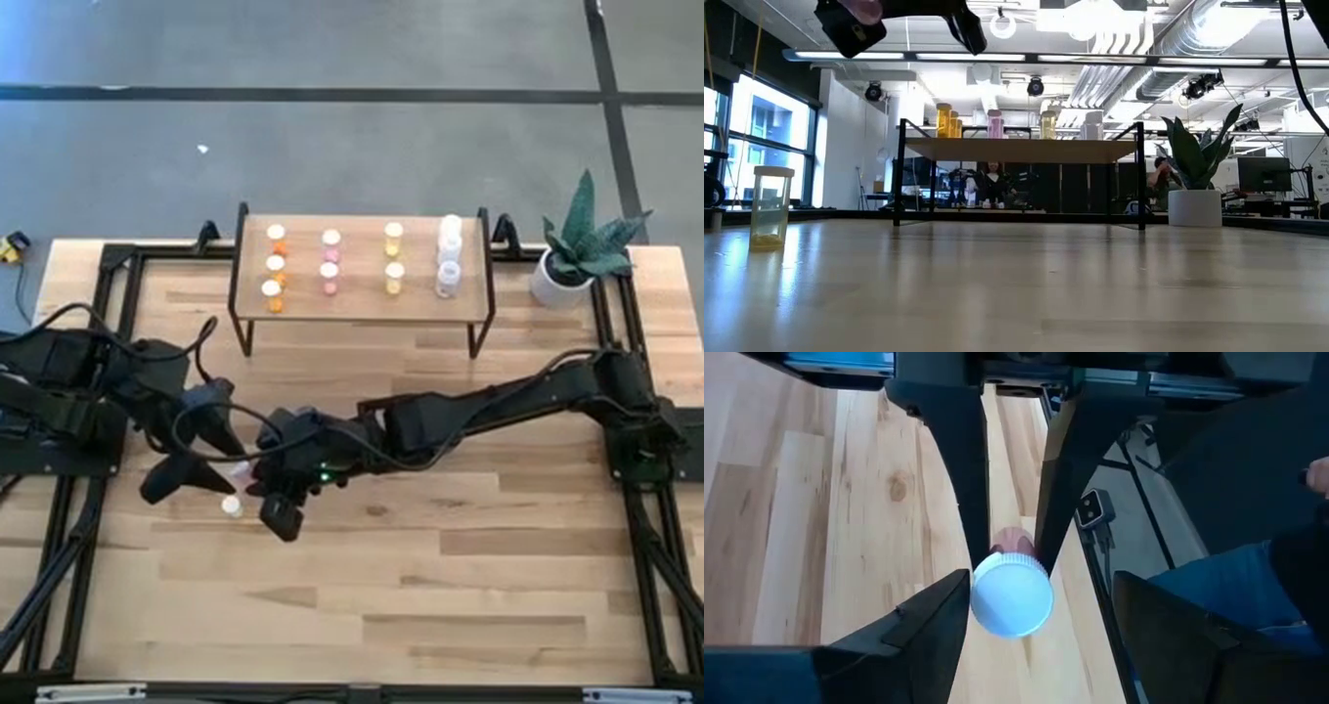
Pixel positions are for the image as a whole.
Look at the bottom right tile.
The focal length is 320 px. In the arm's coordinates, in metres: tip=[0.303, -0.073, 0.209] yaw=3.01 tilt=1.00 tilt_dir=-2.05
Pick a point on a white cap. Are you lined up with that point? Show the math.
White cap: pixel (1011, 595)
Spot straight below the gripper: (910, 672)
Offset right in the image ~ -0.014 m (measured parallel to the ground, though from here the point appears right of the landing spot)
Offset up in the image ~ -0.007 m (measured parallel to the ground, though from here the point appears above the landing spot)
Image right, in the arm's axes = (cos(yaw), sin(yaw)) = (cos(3.01), sin(3.01)) = (-0.991, 0.131)
Image up, in the arm's axes = (-sin(yaw), cos(yaw)) = (-0.131, -0.991)
Move = offset right * image right + offset up * image up = -0.014 * (-0.991, 0.131) + (-0.007) * (-0.131, -0.991) = (0.015, 0.005) m
Goal = tip + move = (0.303, -0.073) + (0.015, 0.005) = (0.318, -0.068) m
Distance to move = sqrt(0.015**2 + 0.005**2) = 0.016 m
Lined up (within 0.02 m)? 0.016 < 0.02, so yes
